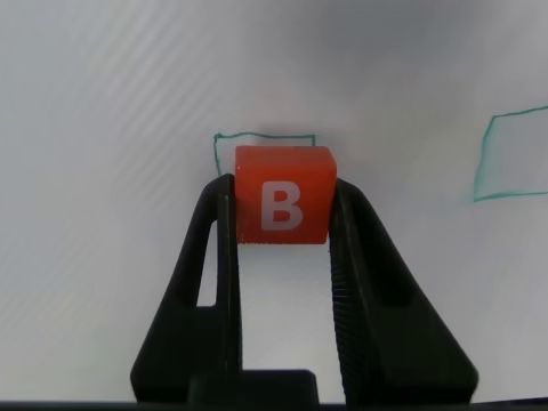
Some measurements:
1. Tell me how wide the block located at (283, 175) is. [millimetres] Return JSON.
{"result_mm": 31}
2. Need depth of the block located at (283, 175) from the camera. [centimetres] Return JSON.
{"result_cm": 11.3}
